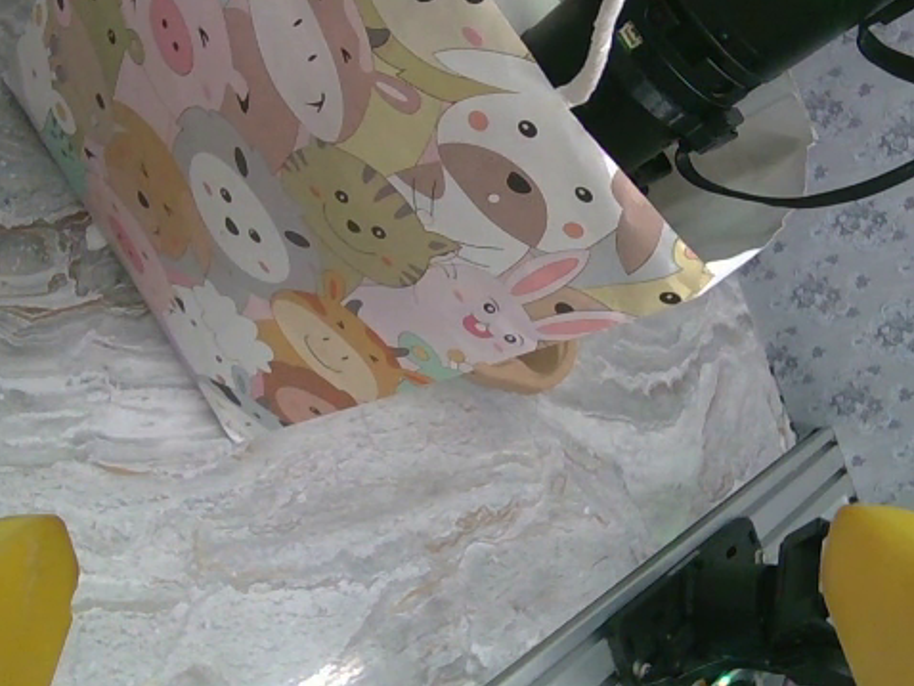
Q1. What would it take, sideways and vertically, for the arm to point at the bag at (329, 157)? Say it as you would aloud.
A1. left thirty-two millimetres; up nine millimetres

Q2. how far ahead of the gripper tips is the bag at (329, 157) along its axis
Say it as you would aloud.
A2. one hundred thirty-seven millimetres

